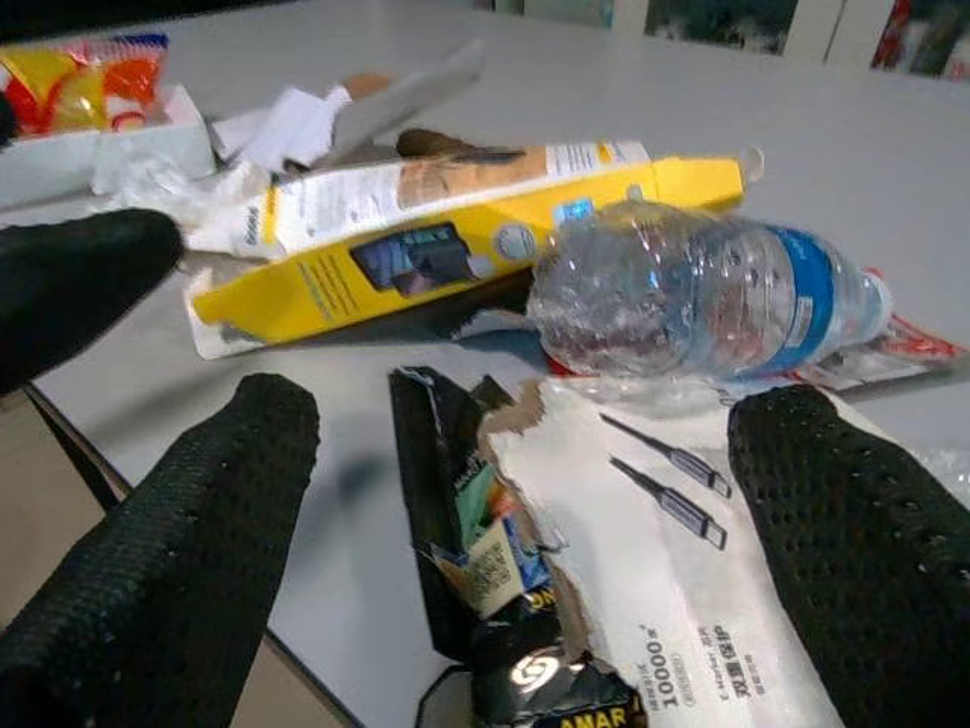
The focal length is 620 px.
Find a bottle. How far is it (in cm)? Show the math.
Location: (647, 288)
Edge pixels: (707, 374), (712, 215)
Size in the image = √((712 - 707)² + (374 - 215)²) = 159 px
True size ≈ 5.0 cm
Distance = focal length · true size / size in the image = 620 · 5.0 / 159 = 19.5 cm
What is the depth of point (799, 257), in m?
0.193
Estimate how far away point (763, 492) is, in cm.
9.5
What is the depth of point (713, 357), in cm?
19.0
